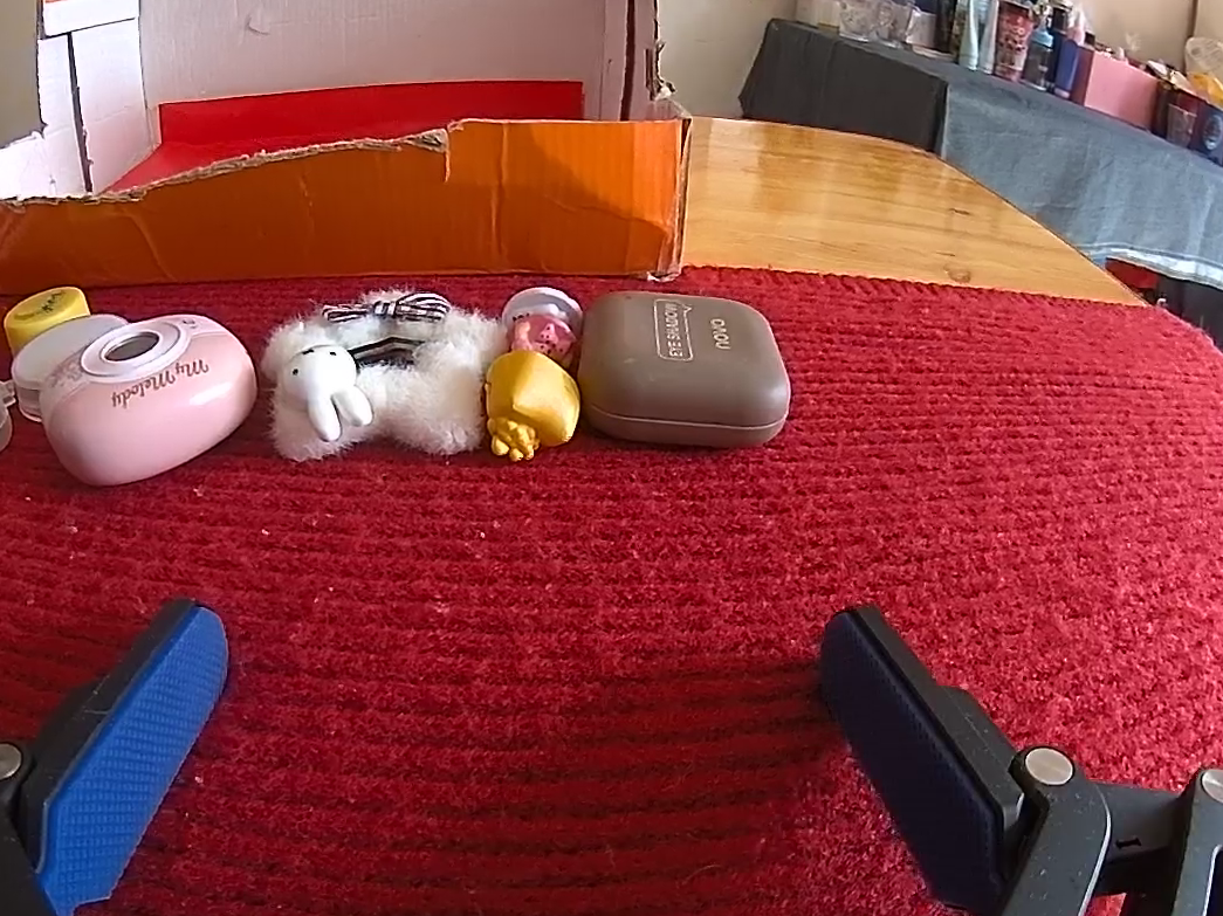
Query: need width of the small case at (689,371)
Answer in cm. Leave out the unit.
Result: 4.7
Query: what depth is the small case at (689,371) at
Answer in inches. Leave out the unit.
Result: 6.1
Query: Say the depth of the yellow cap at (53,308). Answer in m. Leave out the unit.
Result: 0.187
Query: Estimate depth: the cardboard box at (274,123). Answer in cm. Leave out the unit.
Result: 38.2
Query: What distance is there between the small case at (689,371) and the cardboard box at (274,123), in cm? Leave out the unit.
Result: 32.9
